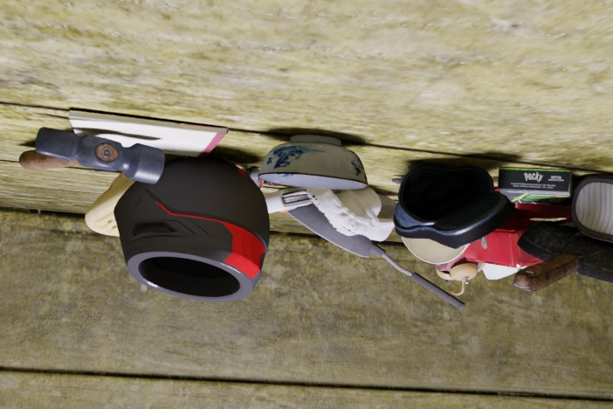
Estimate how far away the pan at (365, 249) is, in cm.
136.3
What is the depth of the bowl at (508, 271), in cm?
133.0
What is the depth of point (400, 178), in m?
1.044
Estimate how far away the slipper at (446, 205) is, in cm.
93.6
